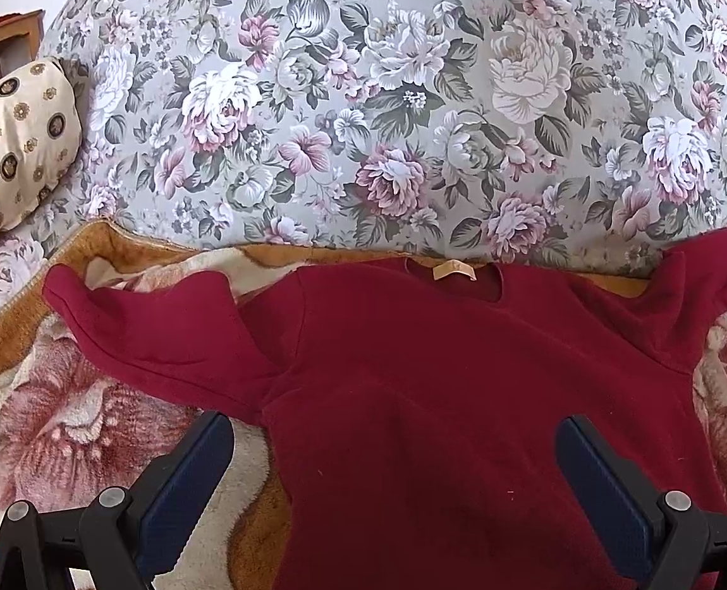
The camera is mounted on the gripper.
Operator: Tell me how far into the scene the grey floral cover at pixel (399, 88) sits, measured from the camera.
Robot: approx. 41.0cm
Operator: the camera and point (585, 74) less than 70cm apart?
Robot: yes
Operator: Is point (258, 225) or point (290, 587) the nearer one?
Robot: point (290, 587)
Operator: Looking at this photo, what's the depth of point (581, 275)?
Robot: approx. 43.1cm
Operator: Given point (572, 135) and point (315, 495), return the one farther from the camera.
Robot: point (572, 135)
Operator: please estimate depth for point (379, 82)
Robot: approx. 41.4cm
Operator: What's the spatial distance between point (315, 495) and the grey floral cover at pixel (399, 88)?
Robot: approx. 41.9cm
